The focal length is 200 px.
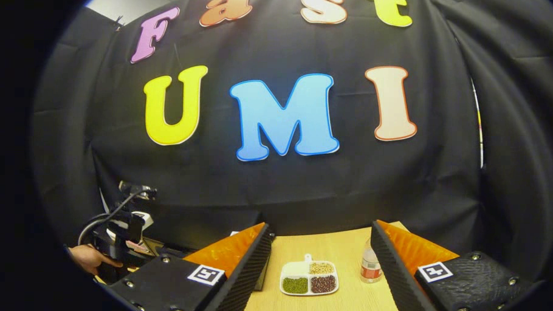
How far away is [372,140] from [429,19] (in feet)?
2.37

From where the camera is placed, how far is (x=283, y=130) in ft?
2.03

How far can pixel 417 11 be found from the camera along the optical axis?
17.94 inches

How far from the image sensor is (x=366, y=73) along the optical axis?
21.81 inches

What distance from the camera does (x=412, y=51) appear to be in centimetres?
50.4

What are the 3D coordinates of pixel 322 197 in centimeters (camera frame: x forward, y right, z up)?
(63.9, 15.5, -16.6)

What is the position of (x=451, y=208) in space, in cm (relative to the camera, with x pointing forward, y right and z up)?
(51.9, 68.5, -26.8)

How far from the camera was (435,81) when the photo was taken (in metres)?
0.50

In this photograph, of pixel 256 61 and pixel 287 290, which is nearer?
pixel 287 290

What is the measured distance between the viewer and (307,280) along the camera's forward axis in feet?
1.37

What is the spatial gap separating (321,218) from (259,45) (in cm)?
73.3

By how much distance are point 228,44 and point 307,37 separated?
29.1cm

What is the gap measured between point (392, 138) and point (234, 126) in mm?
542

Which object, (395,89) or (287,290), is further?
(395,89)

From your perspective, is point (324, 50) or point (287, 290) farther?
point (324, 50)

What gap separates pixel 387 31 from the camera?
0.51 m

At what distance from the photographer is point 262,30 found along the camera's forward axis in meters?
0.58

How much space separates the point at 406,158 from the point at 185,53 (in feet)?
3.18

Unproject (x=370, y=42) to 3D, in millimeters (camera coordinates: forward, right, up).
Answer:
(533, 319, 468)

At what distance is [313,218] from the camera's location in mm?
657

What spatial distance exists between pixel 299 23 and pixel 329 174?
63.1cm
